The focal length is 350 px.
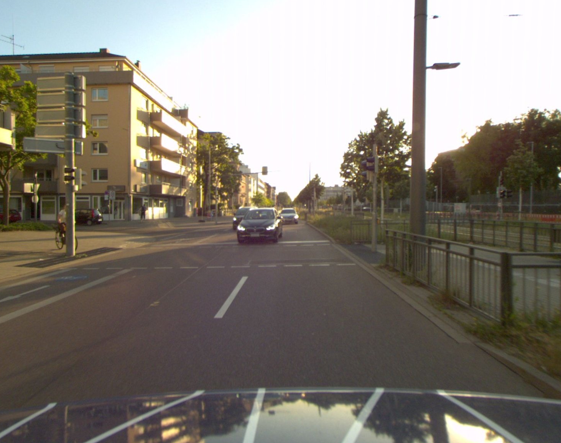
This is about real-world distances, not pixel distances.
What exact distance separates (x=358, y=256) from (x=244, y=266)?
153 inches

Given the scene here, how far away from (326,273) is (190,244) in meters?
9.40

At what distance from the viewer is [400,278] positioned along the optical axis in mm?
7869

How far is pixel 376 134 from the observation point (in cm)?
1757

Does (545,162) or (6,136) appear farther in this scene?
(545,162)

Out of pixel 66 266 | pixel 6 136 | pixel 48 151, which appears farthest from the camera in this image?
pixel 6 136

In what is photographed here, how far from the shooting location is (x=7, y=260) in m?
11.1

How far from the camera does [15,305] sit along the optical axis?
6241mm

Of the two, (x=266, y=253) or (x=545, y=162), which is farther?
(x=545, y=162)

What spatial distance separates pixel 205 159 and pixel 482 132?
59.9 m

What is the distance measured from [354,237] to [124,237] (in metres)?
13.2

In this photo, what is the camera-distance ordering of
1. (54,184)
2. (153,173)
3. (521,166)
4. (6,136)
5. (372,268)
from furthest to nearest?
(153,173)
(54,184)
(521,166)
(6,136)
(372,268)

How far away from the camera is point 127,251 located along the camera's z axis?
1411 cm

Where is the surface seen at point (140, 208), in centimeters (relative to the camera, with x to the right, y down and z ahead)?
(-1637, -155, 3956)

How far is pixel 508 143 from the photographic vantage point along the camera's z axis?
58.8 metres

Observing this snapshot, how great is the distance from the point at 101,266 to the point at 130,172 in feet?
87.5

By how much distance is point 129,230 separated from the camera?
25510mm

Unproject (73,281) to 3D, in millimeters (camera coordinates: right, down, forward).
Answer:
(-5073, 1466, 8267)

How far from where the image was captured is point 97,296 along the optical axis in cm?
679

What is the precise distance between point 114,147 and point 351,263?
32.1 metres

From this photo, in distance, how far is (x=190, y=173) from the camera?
163 feet

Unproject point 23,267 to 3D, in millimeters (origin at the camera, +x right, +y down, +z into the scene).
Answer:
(-7691, 1358, 10017)

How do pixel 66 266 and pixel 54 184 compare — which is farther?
pixel 54 184
